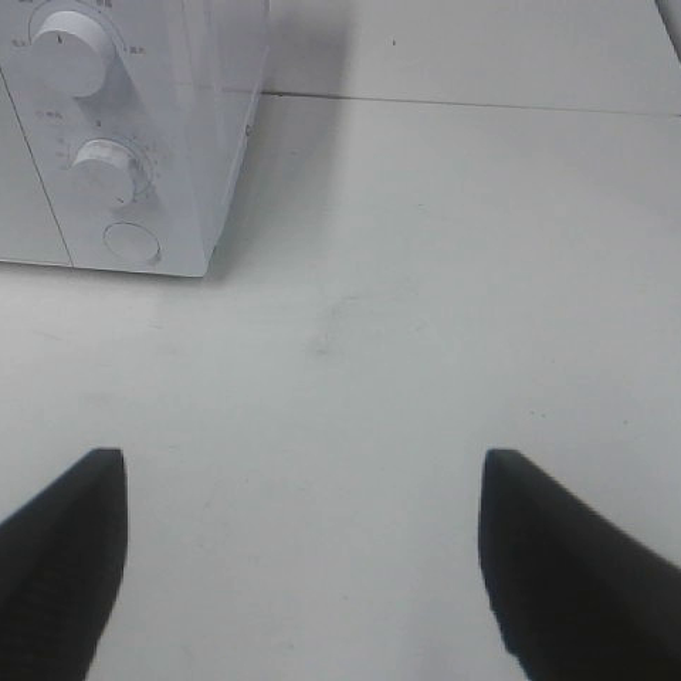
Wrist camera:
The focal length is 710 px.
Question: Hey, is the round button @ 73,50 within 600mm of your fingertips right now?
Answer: Yes.

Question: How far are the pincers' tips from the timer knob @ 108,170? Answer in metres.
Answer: 0.314m.

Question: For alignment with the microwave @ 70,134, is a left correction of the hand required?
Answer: Yes.

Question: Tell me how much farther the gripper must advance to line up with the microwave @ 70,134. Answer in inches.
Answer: 12.2in.

